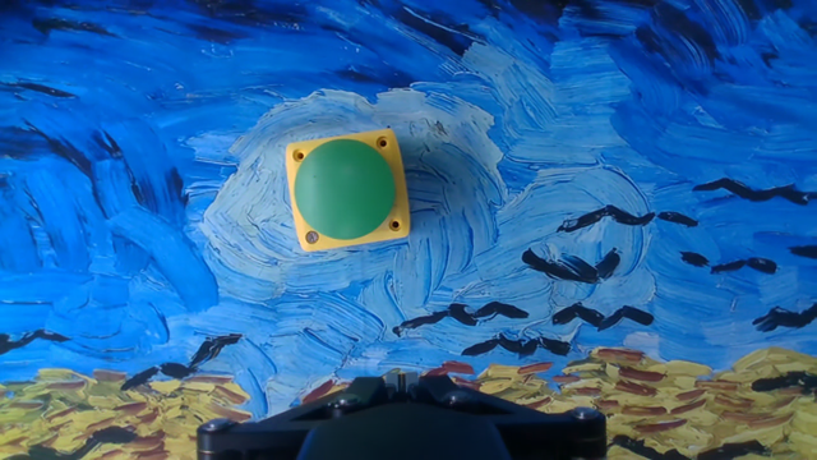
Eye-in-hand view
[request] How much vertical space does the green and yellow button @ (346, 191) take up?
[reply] 8.7 cm
